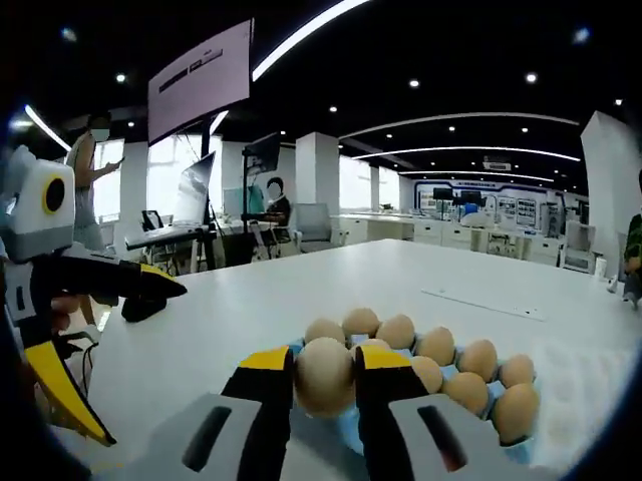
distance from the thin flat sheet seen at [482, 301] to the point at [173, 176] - 4913 mm
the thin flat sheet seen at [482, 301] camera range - 334 mm
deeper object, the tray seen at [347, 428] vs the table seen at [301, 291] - the table
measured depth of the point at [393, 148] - 5209 mm
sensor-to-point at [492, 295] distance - 352 mm
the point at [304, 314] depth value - 327 mm
